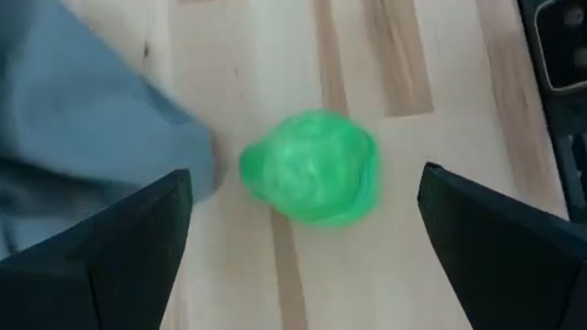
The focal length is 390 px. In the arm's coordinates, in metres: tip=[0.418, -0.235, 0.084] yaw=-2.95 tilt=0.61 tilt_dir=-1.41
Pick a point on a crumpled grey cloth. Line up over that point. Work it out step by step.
Crumpled grey cloth: at (10, 137)
Where the gripper would land: (291, 195)
Offset right in the picture ≈ -0.106 m
Offset up in the picture ≈ 0.022 m
Picture right, in the arm's axes = (cos(yaw), sin(yaw)) = (cos(-2.95), sin(-2.95)) = (-0.982, -0.190)
Picture up, in the arm's axes = (-sin(yaw), cos(yaw)) = (0.190, -0.982)
Move = offset right * picture right + offset up * picture up = -0.106 * (-0.982, -0.190) + 0.022 * (0.190, -0.982) = (0.108, -0.001) m
New position = tip + move = (0.418, -0.235) + (0.108, -0.001) = (0.526, -0.236) m
Length of the move = sqrt(0.108^2 + (-0.001)^2) = 0.108 m
Lined up before the move (within 0.02 m)? 0.108 >= 0.02, so no
